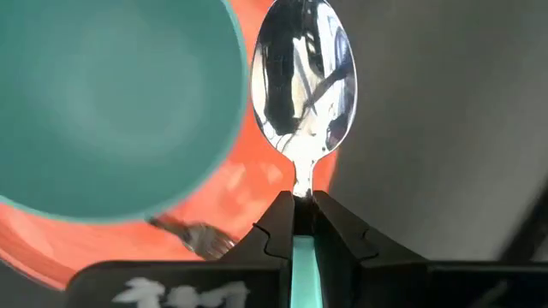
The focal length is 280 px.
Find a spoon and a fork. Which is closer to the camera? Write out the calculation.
Spoon: pixel (303, 69), depth ≈ 9.7 cm
Fork: pixel (204, 239), depth ≈ 21.0 cm
Comparison: 9.7 < 21.0
Closer to the camera: spoon
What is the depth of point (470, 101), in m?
0.25
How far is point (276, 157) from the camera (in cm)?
21.6
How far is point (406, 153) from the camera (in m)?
0.24
